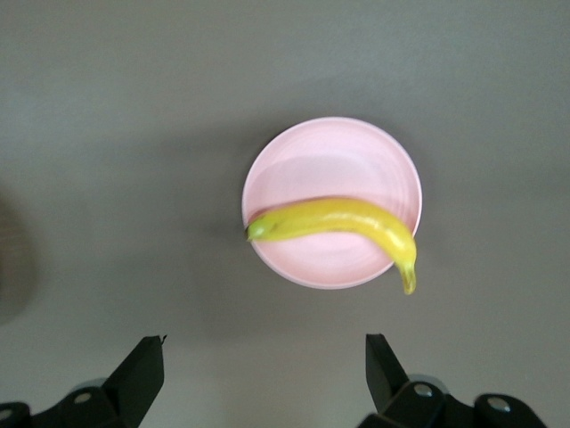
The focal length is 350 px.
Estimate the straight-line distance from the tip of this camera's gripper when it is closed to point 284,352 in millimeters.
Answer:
344

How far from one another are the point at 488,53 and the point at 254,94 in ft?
0.801

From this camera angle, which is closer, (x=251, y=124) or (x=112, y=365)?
(x=251, y=124)

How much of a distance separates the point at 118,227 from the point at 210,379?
0.257 meters

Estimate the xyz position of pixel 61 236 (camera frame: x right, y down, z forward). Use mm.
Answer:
(-296, 28, 447)

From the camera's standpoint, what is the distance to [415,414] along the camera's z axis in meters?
0.093

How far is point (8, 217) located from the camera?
1.452 feet

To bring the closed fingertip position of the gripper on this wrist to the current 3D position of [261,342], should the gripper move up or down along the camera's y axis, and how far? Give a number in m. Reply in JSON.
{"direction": "down", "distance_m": 0.118}

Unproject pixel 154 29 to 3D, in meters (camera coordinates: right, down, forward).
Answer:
(-0.140, -0.196, 0.361)

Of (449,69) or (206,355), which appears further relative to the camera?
(206,355)

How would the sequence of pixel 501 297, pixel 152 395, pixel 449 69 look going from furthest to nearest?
pixel 501 297 → pixel 449 69 → pixel 152 395

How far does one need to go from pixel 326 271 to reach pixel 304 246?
42mm

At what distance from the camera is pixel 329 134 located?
1.222ft

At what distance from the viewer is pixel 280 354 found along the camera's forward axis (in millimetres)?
483

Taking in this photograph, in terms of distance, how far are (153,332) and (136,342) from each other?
3.4 centimetres

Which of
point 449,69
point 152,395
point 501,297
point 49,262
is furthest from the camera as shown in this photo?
point 49,262

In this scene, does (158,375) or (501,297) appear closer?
(158,375)

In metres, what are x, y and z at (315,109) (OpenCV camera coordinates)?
(0.031, -0.116, 0.376)

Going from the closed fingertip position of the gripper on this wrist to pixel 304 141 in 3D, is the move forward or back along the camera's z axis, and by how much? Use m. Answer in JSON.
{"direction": "forward", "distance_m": 0.213}

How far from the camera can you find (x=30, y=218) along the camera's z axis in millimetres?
441

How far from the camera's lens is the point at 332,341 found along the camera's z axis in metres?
0.471

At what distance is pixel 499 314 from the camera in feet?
1.445

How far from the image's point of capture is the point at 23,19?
0.366 metres

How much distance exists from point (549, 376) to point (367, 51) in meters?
0.489

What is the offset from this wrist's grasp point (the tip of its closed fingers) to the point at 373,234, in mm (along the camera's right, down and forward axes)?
(104, -39, 210)

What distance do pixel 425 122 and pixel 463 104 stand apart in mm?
42

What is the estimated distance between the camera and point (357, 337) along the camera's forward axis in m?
0.466
